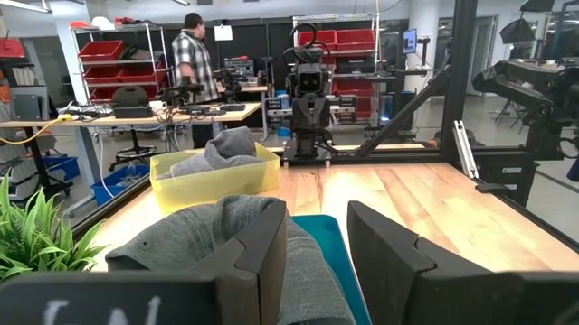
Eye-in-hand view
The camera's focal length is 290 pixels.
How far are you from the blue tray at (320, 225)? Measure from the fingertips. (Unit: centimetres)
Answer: 24.8 cm
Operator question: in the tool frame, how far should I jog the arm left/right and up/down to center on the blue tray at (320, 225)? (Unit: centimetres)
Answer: 2.3 cm to the right, 13.2 cm down
